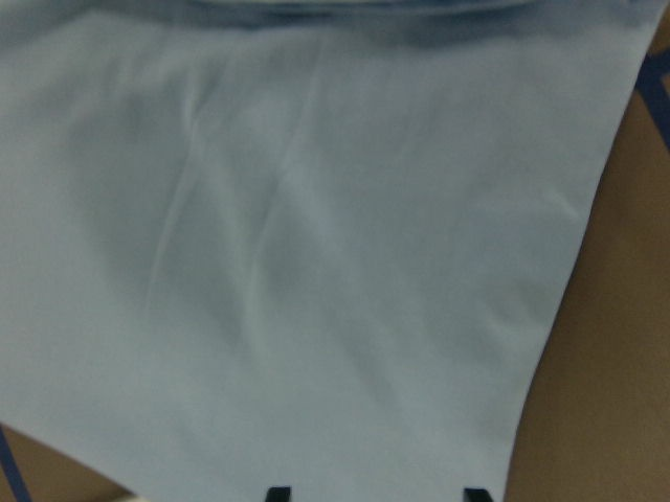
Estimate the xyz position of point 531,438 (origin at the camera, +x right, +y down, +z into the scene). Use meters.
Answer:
(0.093, 0.090, 0.230)

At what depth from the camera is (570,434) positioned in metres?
0.226

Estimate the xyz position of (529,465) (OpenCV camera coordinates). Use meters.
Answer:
(0.092, 0.104, 0.232)

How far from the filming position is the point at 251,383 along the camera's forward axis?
25.7cm

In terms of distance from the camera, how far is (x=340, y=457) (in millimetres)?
248

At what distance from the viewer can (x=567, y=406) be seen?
225 millimetres

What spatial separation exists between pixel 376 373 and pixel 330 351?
0.083 feet

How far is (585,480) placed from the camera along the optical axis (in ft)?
0.743

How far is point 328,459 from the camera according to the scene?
25.0 cm

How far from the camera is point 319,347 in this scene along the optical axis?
0.803 feet

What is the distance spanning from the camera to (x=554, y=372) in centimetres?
22.4

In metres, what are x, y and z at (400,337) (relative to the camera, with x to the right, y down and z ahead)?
(0.031, 0.043, 0.234)

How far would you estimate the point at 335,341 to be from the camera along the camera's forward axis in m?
0.242
